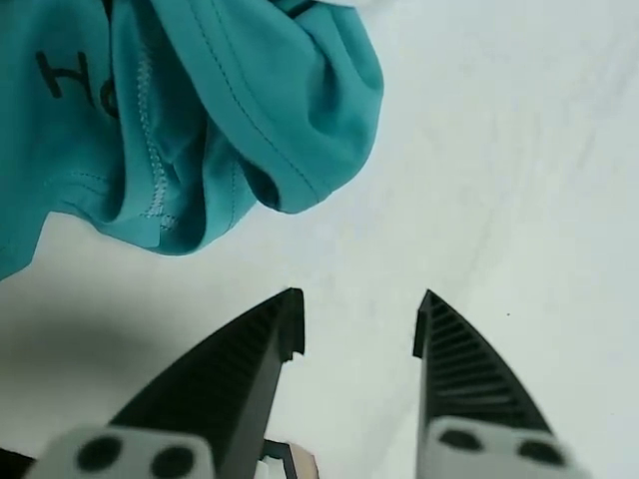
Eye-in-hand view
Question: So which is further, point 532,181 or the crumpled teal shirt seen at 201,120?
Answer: Of point 532,181 and the crumpled teal shirt seen at 201,120, the more remote from the camera is point 532,181.

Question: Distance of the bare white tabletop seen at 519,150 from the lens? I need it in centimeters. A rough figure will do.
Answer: The distance from the camera to the bare white tabletop seen at 519,150 is 19 centimeters.

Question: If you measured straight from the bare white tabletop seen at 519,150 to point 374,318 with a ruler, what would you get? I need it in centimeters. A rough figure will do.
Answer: The direct distance between the bare white tabletop seen at 519,150 and point 374,318 works out to 10 centimeters.

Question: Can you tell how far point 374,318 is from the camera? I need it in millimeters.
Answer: The camera sees point 374,318 at a depth of 213 millimeters.

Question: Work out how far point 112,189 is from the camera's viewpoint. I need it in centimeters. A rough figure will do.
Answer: The z-distance from the camera to point 112,189 is 17 centimeters.

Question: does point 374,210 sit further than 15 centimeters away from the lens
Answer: Yes

